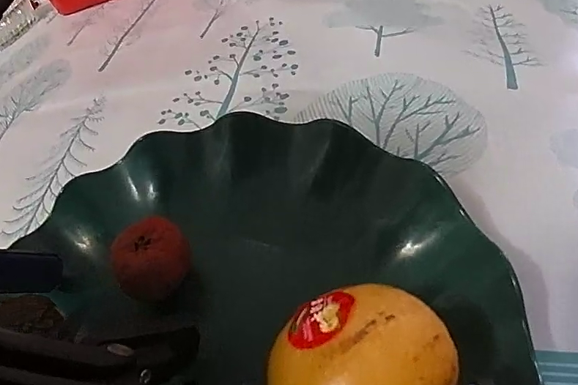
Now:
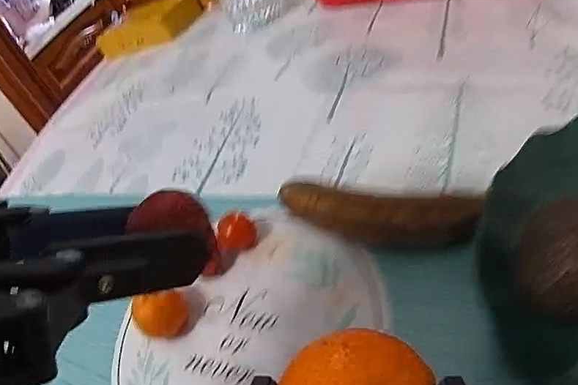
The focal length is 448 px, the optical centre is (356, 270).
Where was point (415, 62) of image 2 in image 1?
[77, 79]
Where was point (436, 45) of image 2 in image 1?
[108, 52]
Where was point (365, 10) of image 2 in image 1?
[85, 15]
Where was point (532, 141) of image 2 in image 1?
[63, 195]
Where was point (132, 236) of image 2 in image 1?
moved
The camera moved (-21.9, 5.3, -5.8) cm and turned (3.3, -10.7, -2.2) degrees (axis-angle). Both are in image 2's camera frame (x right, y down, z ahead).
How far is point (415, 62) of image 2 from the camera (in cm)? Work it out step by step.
In image 1: (77, 79)
Lens distortion: too large to triangulate
Depth ≈ 39.0 cm
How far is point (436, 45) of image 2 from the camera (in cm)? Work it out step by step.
In image 1: (108, 52)
Lens distortion: too large to triangulate
Depth ≈ 39.8 cm
